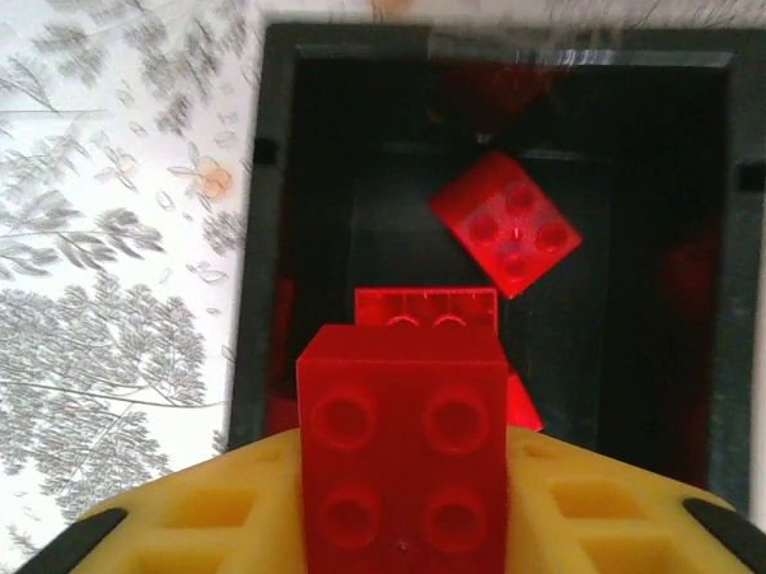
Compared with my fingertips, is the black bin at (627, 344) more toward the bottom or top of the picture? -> Top.
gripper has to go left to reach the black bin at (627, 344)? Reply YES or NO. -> NO.
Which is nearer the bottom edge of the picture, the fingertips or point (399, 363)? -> The fingertips.
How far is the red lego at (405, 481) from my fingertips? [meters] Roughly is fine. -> 0.02
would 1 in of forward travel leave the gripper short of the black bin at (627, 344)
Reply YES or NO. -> YES.
